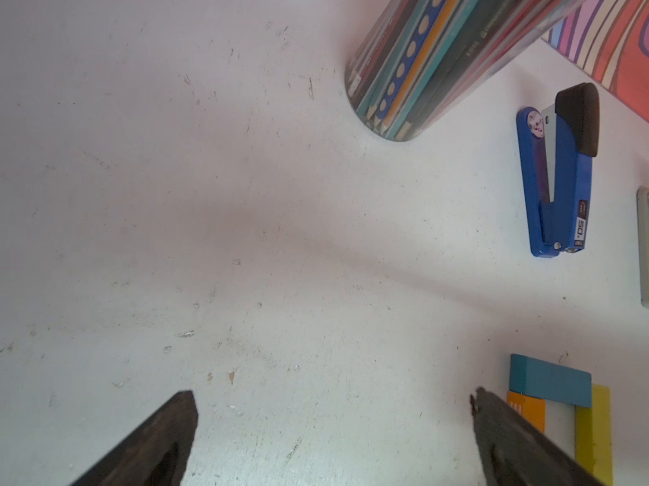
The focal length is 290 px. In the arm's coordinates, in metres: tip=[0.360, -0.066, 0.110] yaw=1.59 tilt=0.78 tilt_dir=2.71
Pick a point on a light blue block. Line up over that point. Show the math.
Light blue block: pixel (549, 379)
Spot straight below the gripper: (271, 364)
Offset right in the image ≈ 0.234 m
Offset up in the image ≈ -0.022 m
Image right, in the arm's axes = (cos(yaw), sin(yaw)) = (cos(1.59), sin(1.59)) = (-0.019, 1.000)
Image up, in the arm's axes = (-sin(yaw), cos(yaw)) = (-1.000, -0.019)
Move = offset right × image right + offset up × image up = 0.234 × (-0.019, 1.000) + (-0.022) × (-1.000, -0.019) = (0.018, 0.234) m
Target = tip + move = (0.360, -0.066) + (0.018, 0.234) = (0.378, 0.168) m
Distance to move = √(0.018² + 0.234²) = 0.235 m
Lined up before moving (within 0.02 m)? 0.235 ≥ 0.02, so no
